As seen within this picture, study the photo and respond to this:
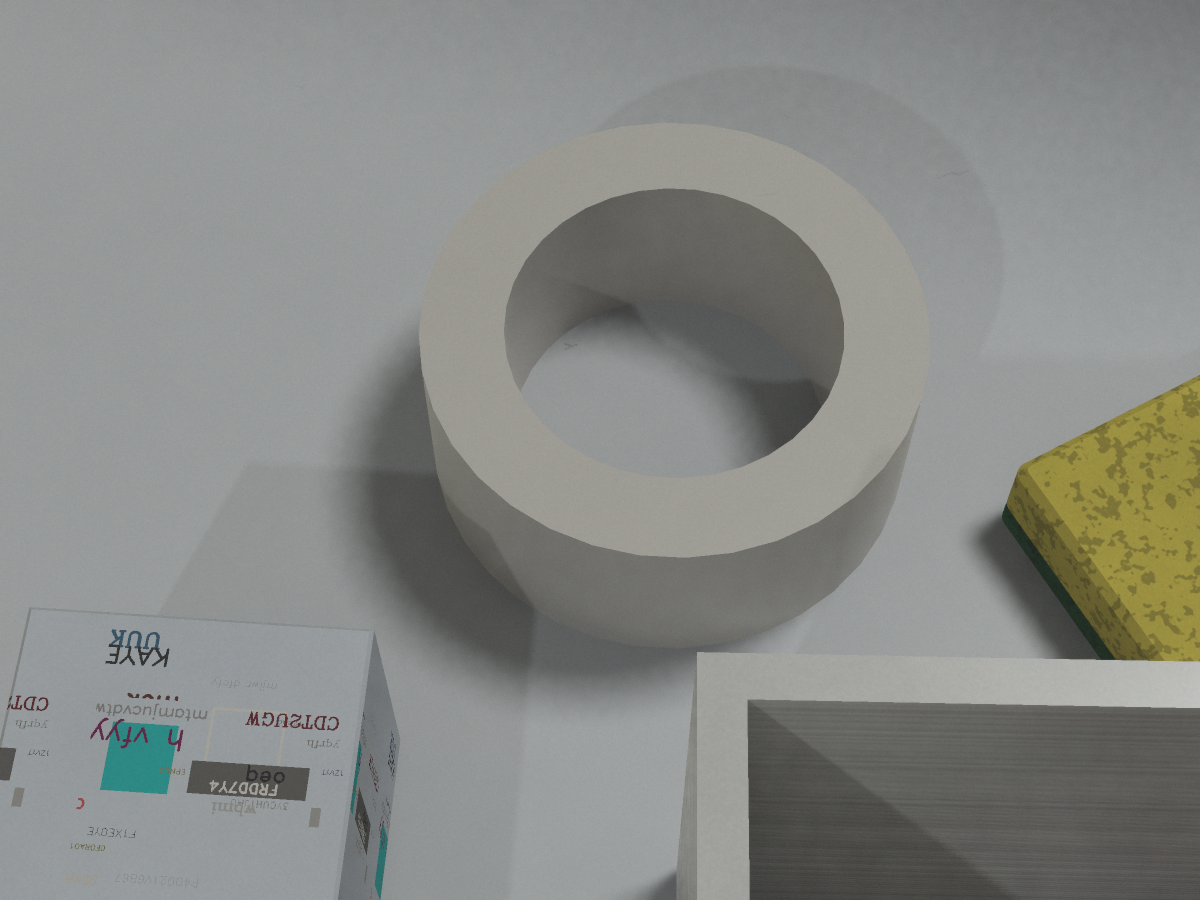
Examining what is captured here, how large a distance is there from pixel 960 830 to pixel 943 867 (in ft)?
0.077

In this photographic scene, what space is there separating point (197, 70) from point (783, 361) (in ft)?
0.586

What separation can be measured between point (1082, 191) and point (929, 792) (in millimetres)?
214

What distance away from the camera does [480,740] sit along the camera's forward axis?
0.476 m

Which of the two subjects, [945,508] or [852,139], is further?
[852,139]

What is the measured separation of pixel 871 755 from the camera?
37.4cm

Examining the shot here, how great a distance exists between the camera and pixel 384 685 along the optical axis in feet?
1.451

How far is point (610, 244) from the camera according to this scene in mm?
505

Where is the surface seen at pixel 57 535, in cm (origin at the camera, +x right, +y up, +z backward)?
(-12.9, -2.0, -50.1)

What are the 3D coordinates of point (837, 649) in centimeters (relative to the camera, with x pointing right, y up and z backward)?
(5.5, -4.6, -48.6)

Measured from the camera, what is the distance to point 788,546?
1.483ft

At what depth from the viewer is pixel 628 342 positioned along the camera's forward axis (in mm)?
526

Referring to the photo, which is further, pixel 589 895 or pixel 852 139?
pixel 852 139

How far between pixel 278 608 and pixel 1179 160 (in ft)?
0.853

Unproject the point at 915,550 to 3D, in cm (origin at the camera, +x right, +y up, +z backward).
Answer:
(7.4, -2.4, -49.8)

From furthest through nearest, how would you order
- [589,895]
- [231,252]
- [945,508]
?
[231,252], [945,508], [589,895]

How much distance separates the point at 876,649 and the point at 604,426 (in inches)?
3.38

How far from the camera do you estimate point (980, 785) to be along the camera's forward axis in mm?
386

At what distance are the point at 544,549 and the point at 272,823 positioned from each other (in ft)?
0.298

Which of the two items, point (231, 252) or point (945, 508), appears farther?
point (231, 252)

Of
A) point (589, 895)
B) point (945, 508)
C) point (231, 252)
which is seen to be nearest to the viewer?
point (589, 895)

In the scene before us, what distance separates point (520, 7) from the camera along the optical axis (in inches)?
22.75

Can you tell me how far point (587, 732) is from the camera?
1.564 feet
